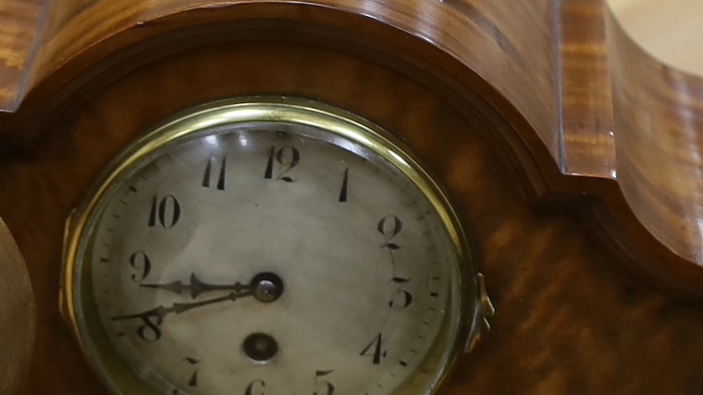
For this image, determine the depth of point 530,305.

Point 530,305 sits about 0.955 m away.

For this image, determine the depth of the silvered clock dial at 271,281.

The silvered clock dial at 271,281 sits about 0.956 m away.

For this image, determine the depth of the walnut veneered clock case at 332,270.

The walnut veneered clock case at 332,270 sits about 0.952 m away.

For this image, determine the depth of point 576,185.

Point 576,185 sits about 0.922 m away.

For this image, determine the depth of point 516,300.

Point 516,300 sits about 0.954 m away.

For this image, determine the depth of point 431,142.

Point 431,142 sits about 0.926 m away.

